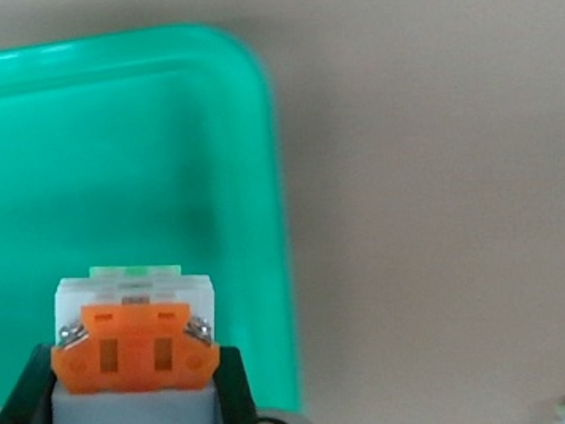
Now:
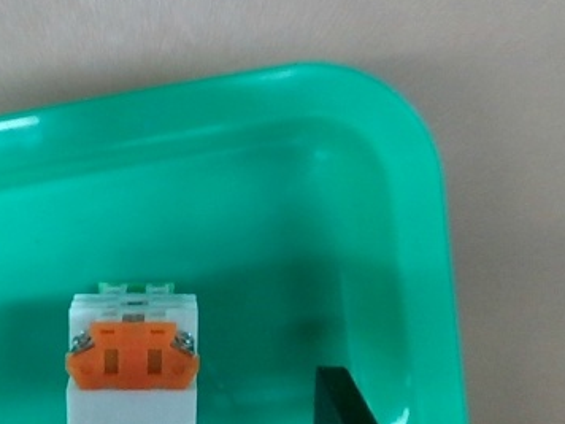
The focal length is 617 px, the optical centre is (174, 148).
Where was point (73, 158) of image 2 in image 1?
[38, 80]
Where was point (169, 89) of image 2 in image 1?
[99, 38]
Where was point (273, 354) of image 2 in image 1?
[173, 214]
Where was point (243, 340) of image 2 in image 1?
[153, 204]
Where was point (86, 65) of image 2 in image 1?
[47, 17]
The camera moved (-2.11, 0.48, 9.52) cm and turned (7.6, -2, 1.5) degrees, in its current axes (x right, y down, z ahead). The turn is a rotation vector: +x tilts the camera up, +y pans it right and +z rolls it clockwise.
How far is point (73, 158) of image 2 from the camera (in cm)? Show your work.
Match in image 1: (38, 80)
Lens distortion: small
With the camera's turn undone = (38, 80) rotated by (-7.6, 2, -1.5) degrees = (60, 166)
Parallax in x = 60 - 73 = -13 px
Pixels from centre = 60 - 174 = -114 px
Depth = (focal length * move right - pixels from centre * move ahead) / parallax = (617 * (-2.11) - (-114) * 9.52) / (-13) = (-1301.87 - (-1085.28)) / (-13) = -216.59 / (-13) = 16.7 cm
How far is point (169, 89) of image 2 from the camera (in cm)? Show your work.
Match in image 1: (99, 38)
Lens distortion: small
With the camera's turn undone = (99, 38) rotated by (-7.6, 2, -1.5) degrees = (120, 123)
Parallax in x = 120 - 169 = -49 px
Pixels from centre = 120 - 174 = -54 px
Depth = (focal length * move right - pixels from centre * move ahead) / parallax = (617 * (-2.11) - (-54) * 9.52) / (-49) = (-1301.87 - (-514.08)) / (-49) = -787.79 / (-49) = 16.1 cm
